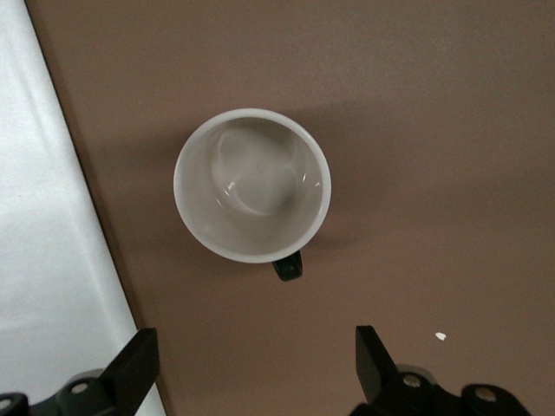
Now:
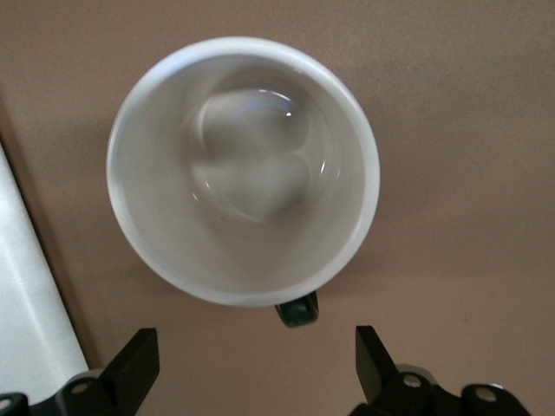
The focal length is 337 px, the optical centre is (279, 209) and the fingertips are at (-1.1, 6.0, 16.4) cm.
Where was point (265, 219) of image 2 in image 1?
[266, 212]
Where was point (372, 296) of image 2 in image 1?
[343, 265]
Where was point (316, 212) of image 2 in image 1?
[300, 206]
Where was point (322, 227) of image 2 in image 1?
[303, 215]
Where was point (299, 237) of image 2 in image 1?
[289, 223]
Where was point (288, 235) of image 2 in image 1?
[282, 223]
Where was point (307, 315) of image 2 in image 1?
[295, 272]
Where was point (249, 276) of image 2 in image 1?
[257, 247]
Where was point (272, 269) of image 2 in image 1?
[271, 242]
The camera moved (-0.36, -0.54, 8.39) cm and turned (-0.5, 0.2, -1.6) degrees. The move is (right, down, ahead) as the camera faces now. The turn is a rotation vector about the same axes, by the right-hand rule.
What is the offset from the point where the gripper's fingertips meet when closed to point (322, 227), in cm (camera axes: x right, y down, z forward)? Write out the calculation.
Same point in image 1: (303, 215)
Lens distortion: small
Without the rotation = (303, 215) rotated by (0.5, -0.2, 1.6) degrees = (302, 213)
Shift in x = 302 − 322 = -20 px
Pixels from centre = 302 − 279 = 23 px
Depth = (focal length × move right − pixels from centre × move ahead) ÷ shift = (337 × (-0.36) − 23 × 8.39) ÷ (-20) = (-121.32 − 192.97) ÷ (-20) = -314.29 ÷ (-20) = 15.7 cm
Right of the camera = (x − centre x) × depth ÷ focal length = (322 − 279) × 15.7 ÷ 337 = 2.0 cm
Down from the camera = (y − centre y) × depth ÷ focal length = (227 − 209) × 15.7 ÷ 337 = 0.8 cm
Offset = (right, down, depth) − fingertips = (2.0, 0.8, 15.7) − (-1.1, 6.0, 16.4) = (3.1, -5.2, -0.7) cm
Is that point where the fingertips would close? no
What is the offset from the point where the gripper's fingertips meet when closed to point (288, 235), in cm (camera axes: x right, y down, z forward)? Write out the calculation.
Same point in image 1: (282, 223)
Lens distortion: small
Without the rotation = (282, 223) rotated by (0.5, -0.2, 1.6) degrees = (280, 220)
Shift in y = 220 − 235 = -15 px
Pixels from centre = 220 − 209 = 11 px
Depth = (focal length × move down − pixels from centre × move ahead) ÷ shift = (337 × (-0.54) − 11 × 8.39) ÷ (-15) = (-181.98 − 92.29) ÷ (-15) = -274.27 ÷ (-15) = 18.3 cm
Right of the camera = (x − centre x) × depth ÷ focal length = (288 − 279) × 18.3 ÷ 337 = 0.5 cm
Down from the camera = (y − centre y) × depth ÷ focal length = (235 − 209) × 18.3 ÷ 337 = 1.4 cm
Offset = (right, down, depth) − fingertips = (0.5, 1.4, 18.3) − (-1.1, 6.0, 16.4) = (1.6, -4.6, 1.9) cm
Is that point where the fingertips would close? no
